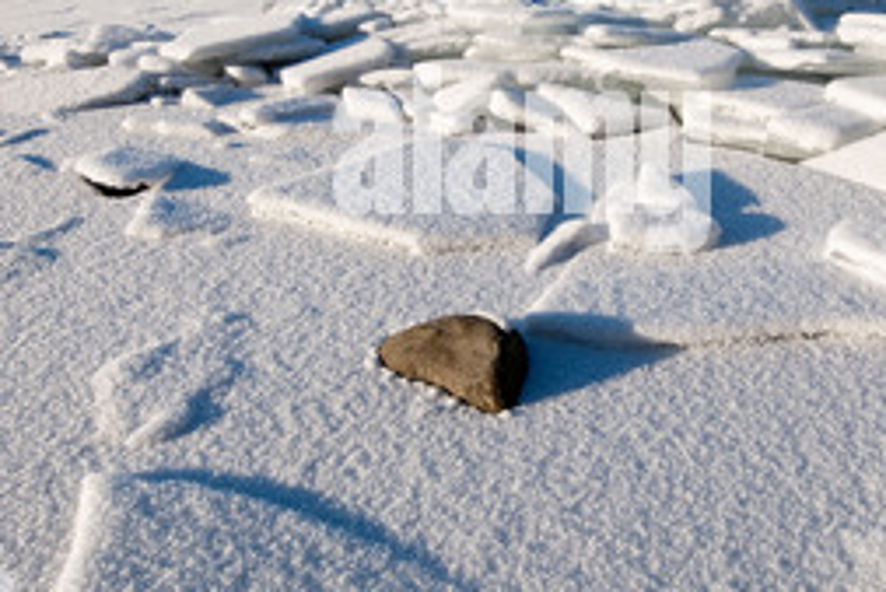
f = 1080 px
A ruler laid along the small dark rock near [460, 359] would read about twenty-one centimetres.
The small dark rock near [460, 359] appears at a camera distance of one hundred fifty-four centimetres.
